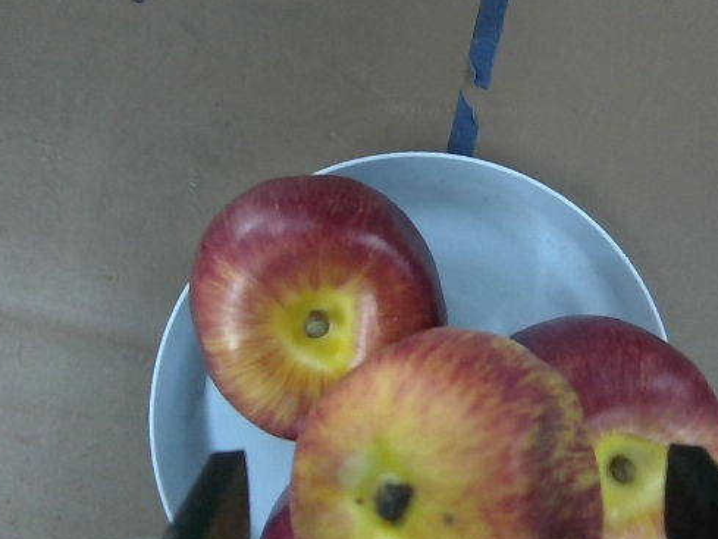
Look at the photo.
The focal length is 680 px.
Right or left: which way to slide the gripper toward the smooth round apple @ x=313, y=275?
=> left
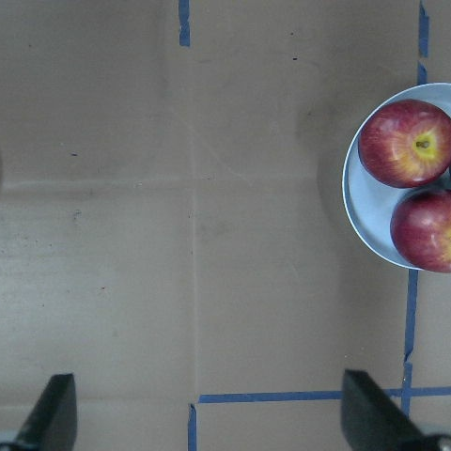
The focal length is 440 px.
Right or left: which way to slide the gripper toward the smooth round apple @ x=409, y=140?
=> right
